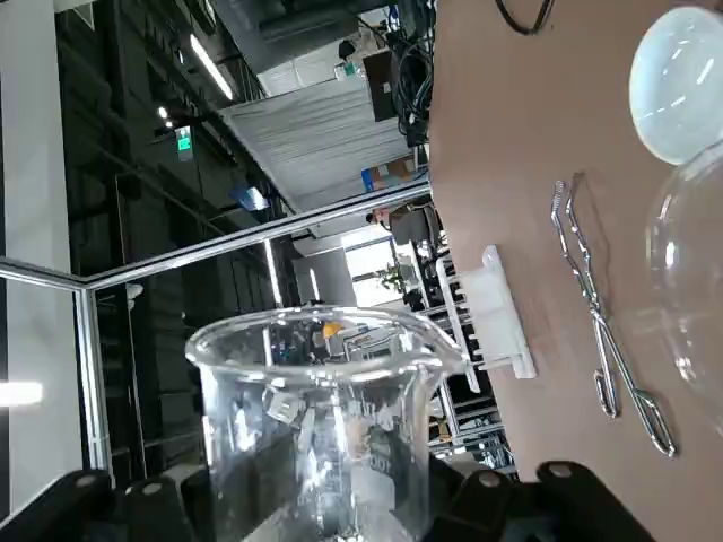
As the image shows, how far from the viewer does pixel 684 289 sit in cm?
26.4

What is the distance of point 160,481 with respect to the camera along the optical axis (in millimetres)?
102

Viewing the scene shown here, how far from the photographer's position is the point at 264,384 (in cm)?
9.4

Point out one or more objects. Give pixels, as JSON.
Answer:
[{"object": "clear cylindrical glass beaker", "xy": [321, 419]}]

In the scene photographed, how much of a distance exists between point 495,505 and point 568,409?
53.7cm

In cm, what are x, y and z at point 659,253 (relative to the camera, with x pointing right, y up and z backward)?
(19.2, 1.3, -28.1)

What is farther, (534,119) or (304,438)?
(534,119)

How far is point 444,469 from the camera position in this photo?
110 millimetres

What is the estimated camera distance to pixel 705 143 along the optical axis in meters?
0.193

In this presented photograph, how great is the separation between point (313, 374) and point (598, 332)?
1.219ft

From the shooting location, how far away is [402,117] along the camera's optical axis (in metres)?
1.089

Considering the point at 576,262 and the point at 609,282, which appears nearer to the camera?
the point at 609,282

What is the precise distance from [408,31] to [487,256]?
1.609 ft

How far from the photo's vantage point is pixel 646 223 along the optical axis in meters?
0.286

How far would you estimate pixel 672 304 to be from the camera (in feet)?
0.918

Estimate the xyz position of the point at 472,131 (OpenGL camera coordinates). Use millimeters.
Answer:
(166, 215, -662)

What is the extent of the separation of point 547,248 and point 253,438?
0.452 meters

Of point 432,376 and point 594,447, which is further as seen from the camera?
point 594,447
